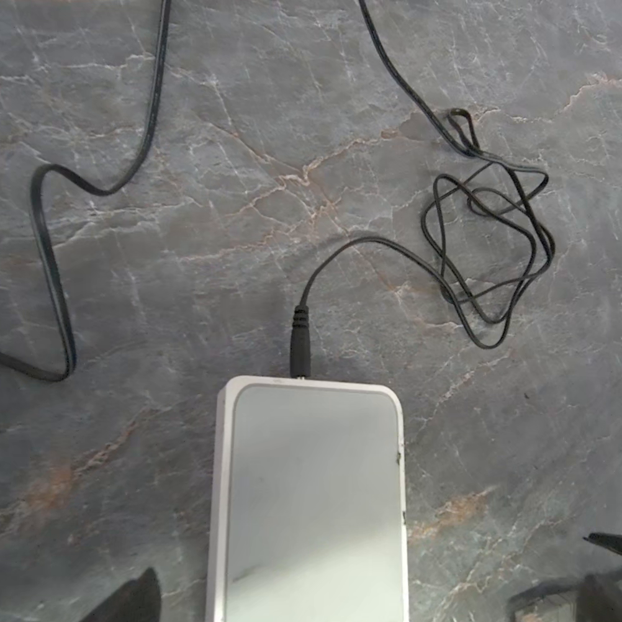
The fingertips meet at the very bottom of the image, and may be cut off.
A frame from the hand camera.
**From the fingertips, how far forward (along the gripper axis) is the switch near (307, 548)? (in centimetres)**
4.2 centimetres or so.

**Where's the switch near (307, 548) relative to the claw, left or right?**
Left, I think.

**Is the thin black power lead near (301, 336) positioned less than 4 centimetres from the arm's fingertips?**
No.

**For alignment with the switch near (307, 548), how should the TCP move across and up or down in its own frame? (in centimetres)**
It's 1.6 centimetres to the left and 3.0 centimetres down in the gripper's frame.

